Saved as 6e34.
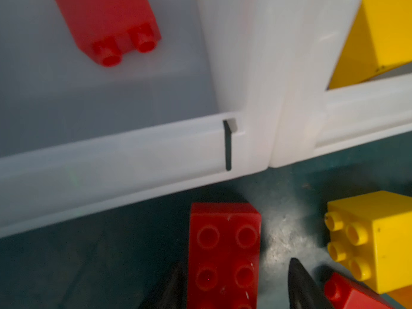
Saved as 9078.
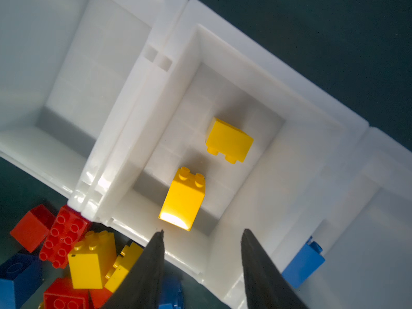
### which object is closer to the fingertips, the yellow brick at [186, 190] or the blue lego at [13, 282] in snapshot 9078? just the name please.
yellow brick

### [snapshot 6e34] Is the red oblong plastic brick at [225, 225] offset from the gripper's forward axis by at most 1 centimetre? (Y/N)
N

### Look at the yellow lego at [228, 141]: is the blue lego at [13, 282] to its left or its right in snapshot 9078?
left

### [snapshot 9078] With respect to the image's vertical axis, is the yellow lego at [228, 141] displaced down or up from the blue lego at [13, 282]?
up

